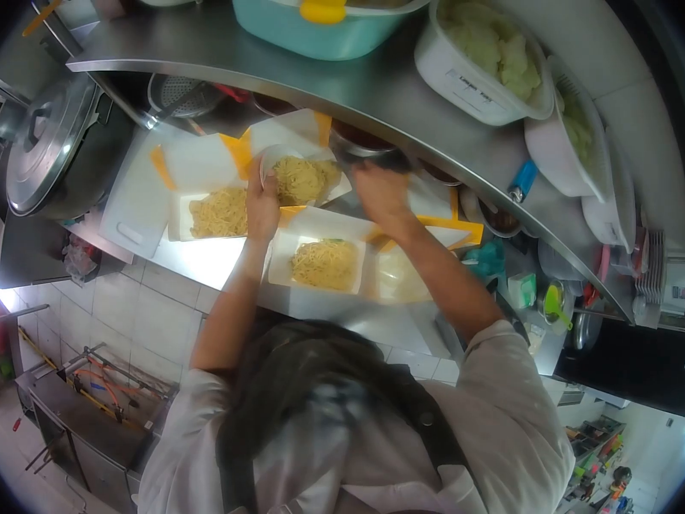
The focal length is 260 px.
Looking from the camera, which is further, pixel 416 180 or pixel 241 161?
pixel 416 180

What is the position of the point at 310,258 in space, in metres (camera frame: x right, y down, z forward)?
(-0.073, 0.004, 0.597)

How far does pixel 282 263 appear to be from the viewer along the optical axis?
23.21 inches

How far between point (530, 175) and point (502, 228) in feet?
1.229

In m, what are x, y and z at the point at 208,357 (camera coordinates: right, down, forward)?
(-0.202, 0.150, 0.339)

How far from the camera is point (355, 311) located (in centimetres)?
64.0

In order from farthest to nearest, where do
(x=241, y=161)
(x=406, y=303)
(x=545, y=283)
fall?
(x=545, y=283) > (x=406, y=303) > (x=241, y=161)

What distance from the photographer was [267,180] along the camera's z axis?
439 mm

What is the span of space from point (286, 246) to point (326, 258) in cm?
9.5

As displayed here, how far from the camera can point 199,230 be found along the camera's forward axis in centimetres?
54.0

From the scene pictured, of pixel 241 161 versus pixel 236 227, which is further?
pixel 236 227

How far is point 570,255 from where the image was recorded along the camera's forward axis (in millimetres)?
350

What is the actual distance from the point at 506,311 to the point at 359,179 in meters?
0.521

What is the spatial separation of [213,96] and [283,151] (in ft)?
0.890

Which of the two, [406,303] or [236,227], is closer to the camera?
[236,227]

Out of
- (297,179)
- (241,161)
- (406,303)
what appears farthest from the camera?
(406,303)

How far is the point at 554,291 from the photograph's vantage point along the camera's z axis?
75.7 cm

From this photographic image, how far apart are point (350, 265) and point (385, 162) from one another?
0.955 ft

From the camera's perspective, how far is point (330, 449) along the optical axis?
0.181 m

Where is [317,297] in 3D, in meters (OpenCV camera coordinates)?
(-0.058, 0.093, 0.603)

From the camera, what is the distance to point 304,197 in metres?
0.535

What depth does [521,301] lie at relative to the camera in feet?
2.316

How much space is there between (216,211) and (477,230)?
610 millimetres
